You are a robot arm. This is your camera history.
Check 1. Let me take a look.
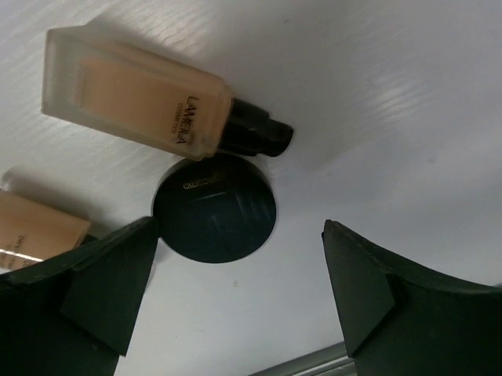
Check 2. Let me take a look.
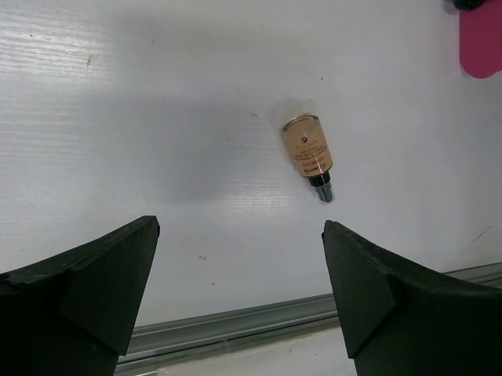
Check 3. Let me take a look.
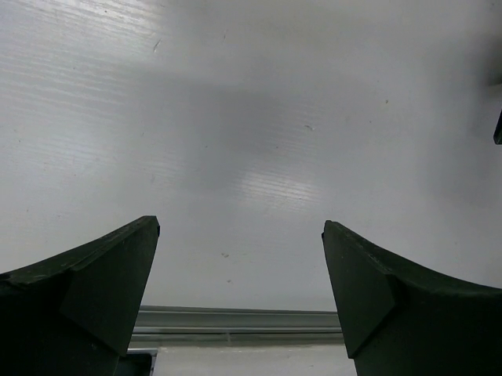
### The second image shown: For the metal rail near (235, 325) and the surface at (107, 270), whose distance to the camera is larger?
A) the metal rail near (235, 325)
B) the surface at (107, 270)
A)

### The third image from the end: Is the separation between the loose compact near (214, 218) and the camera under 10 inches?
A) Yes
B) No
A)

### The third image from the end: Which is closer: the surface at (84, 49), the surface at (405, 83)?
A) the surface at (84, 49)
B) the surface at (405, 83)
A)

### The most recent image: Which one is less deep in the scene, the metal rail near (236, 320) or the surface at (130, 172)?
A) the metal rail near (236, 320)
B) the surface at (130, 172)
B)

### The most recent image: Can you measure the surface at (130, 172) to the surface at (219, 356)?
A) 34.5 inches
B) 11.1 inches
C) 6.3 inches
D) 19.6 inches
B)

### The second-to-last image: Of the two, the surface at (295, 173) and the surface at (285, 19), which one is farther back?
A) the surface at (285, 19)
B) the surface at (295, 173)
B)

